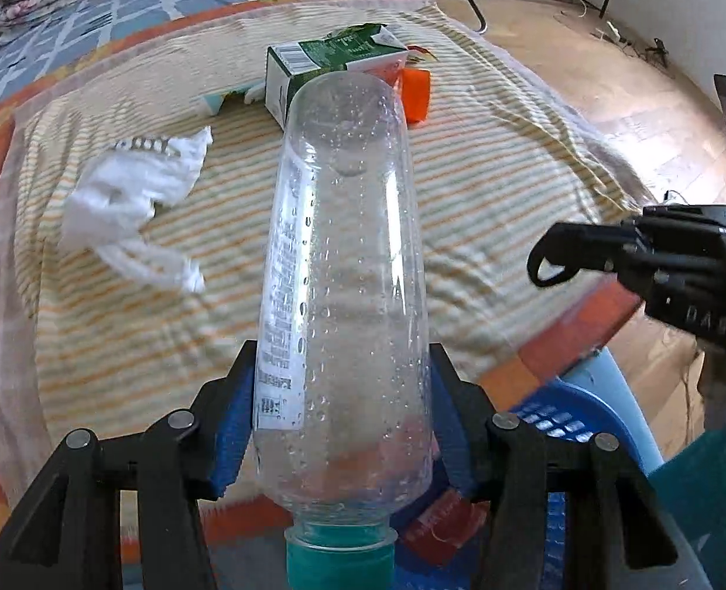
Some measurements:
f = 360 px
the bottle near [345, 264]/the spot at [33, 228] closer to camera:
bottle near [345, 264]
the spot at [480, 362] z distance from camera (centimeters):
20.3
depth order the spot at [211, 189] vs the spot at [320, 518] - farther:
spot at [211, 189]
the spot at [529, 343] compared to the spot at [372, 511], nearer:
spot at [372, 511]
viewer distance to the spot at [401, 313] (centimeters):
10.6
